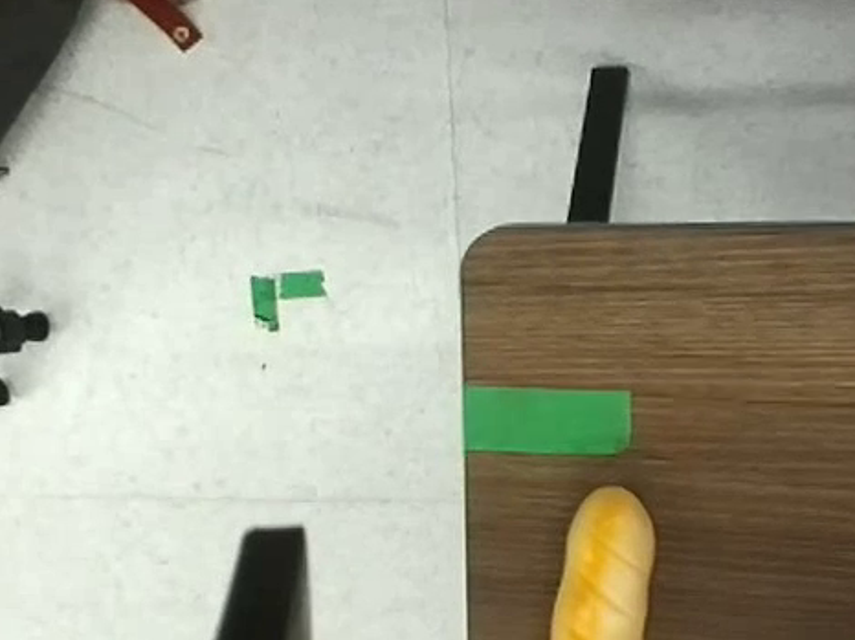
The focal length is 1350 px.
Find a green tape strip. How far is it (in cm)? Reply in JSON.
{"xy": [556, 422], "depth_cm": 48.8}
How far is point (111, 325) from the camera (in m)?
1.31
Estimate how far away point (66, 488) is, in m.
1.36
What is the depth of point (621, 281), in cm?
47.1
